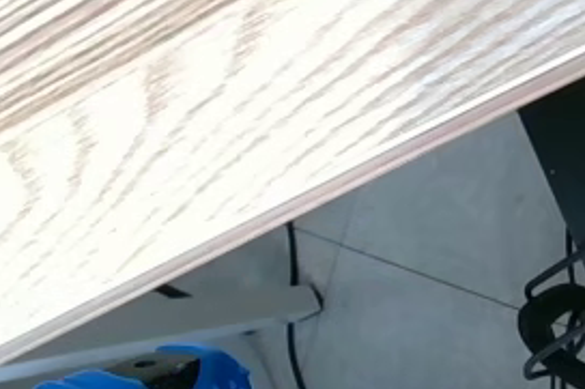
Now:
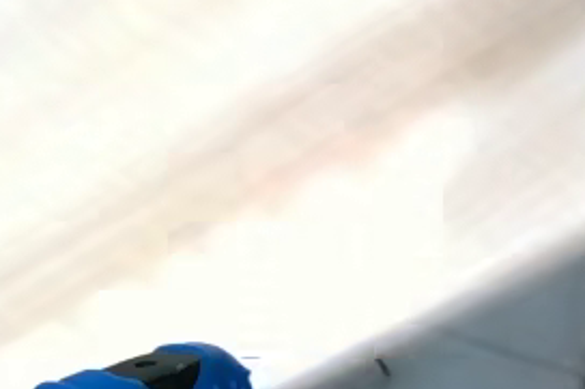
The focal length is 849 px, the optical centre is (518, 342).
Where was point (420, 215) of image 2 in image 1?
[309, 79]
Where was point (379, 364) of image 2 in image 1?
[315, 293]
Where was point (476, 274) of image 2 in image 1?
[371, 146]
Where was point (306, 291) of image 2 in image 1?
[181, 164]
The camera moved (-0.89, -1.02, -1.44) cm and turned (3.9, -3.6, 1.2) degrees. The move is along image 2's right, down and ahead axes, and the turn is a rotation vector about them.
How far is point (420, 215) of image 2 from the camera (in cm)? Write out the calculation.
Same point in image 1: (309, 79)
Lens distortion: small
Without the rotation = (309, 79) rotated by (-3.9, 3.6, -1.2) degrees = (363, 148)
Parallax in y = 148 − 215 = -67 px
Pixels from centre = 148 − 342 = -194 px
Depth = (focal length × move down − pixels from centre × move ahead) / parallax = (849 × (-1.02) − (-194) × (-1.44)) / (-67) = (-865.98 − 279.36) / (-67) = -1145.34 / (-67) = 17.1 cm
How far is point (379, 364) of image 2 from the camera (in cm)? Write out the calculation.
Same point in image 1: (315, 293)
Lens distortion: small
Without the rotation = (315, 293) rotated by (-3.9, 3.6, -1.2) degrees = (371, 355)
Parallax in y = 355 − 364 = -9 px, too small to triangulate
Depth ≈ 84.7 cm
